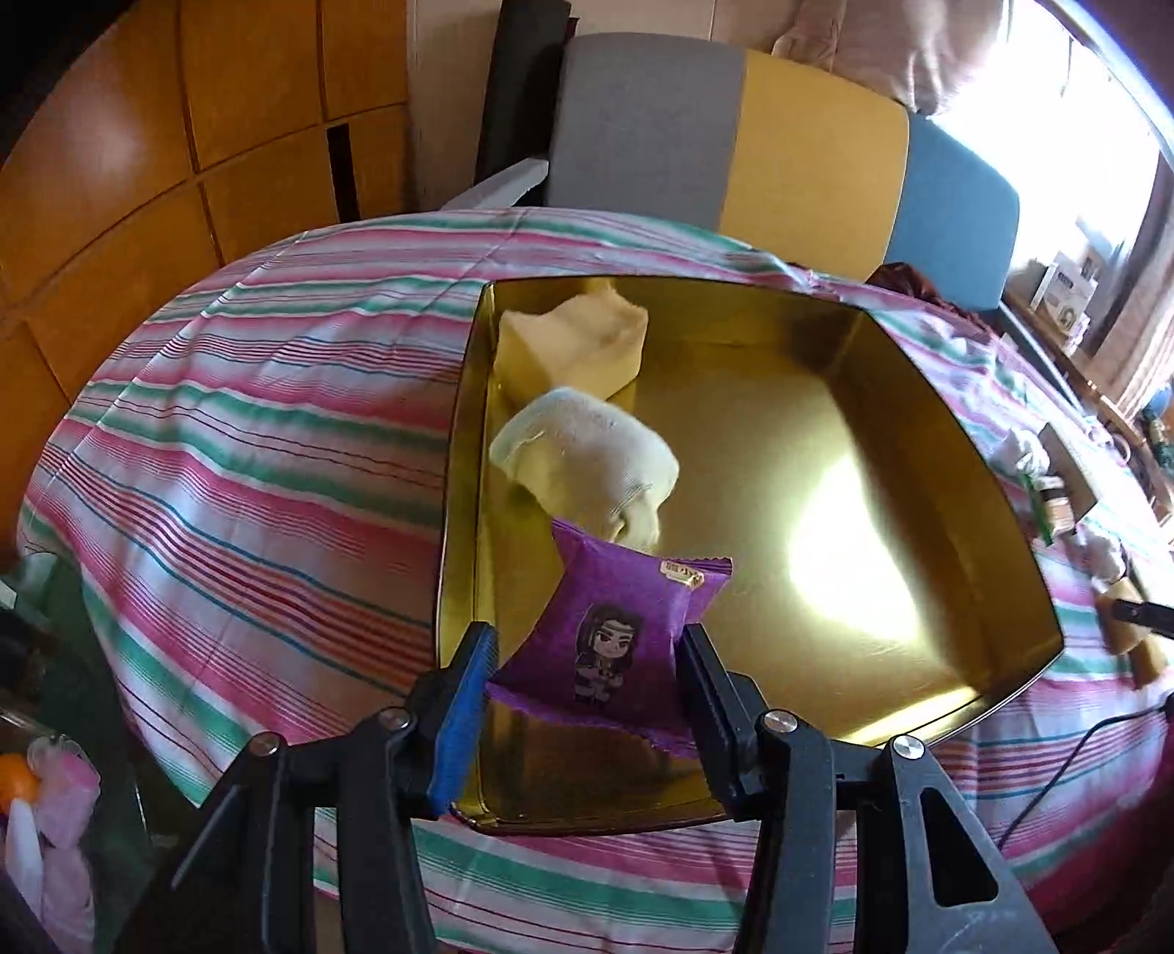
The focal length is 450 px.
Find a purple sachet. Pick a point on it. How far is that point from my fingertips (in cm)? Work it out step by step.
Where the fingertips would meet: at (582, 630), depth ≈ 13.1 cm
Purple sachet: at (596, 660), depth ≈ 10.6 cm
Forward = object depth - fingertip depth = 10.6 - 13.1 = -2.5 cm
Right of the fingertips ≈ 0.4 cm
Down from the fingertips ≈ 0.1 cm
Straight-line distance = sqrt(forward^2 + right^2 + down^2) = sqrt((-2.5)^2 + 0.4^2 + 0.1^2) = 2.5 cm
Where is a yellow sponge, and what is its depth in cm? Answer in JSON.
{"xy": [585, 346], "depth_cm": 21.9}
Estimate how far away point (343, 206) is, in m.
0.78
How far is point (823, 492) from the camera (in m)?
0.23
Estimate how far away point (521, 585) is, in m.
0.18
